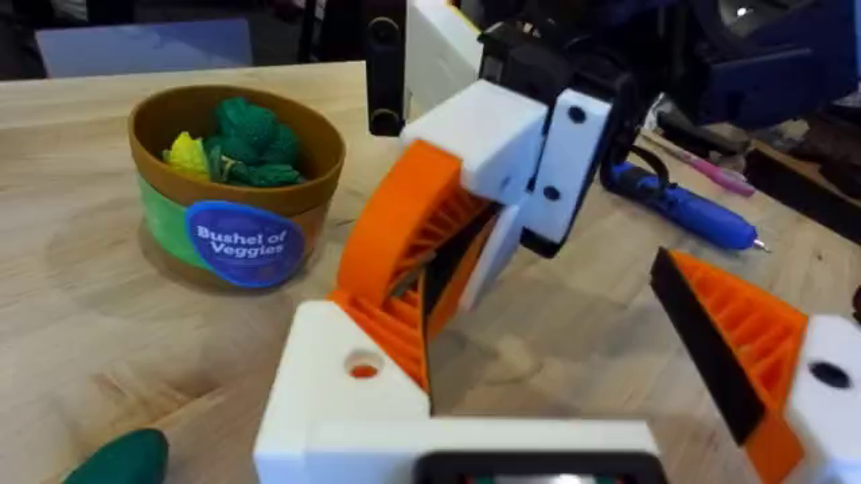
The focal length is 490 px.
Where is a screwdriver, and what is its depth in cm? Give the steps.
Position in the image: (692, 210)
Opposite edges: (682, 227), (697, 197)
Span in pixels = √((697 - 682)² + (227 - 197)²) = 34 px
True span ≈ 4.2 cm
Distance = focal length · true span / span in pixels = 490 · 4.2 / 34 = 60.5 cm
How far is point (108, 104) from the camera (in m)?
0.487
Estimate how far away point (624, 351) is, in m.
0.422
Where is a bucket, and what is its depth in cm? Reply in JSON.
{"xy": [234, 234], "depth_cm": 30.3}
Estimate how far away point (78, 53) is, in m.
1.260
